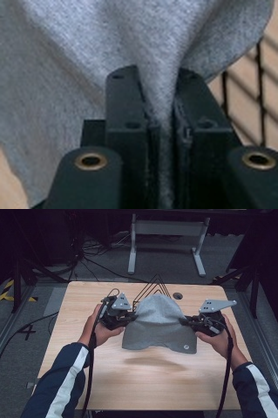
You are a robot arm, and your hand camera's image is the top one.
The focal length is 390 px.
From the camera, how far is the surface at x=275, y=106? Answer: about 13.2 inches
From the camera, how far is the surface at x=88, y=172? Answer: about 2.7 inches
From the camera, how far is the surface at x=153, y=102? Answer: about 3.8 inches
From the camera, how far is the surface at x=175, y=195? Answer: about 3.6 inches
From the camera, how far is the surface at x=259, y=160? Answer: about 2.9 inches
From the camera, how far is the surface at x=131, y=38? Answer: about 4.5 inches
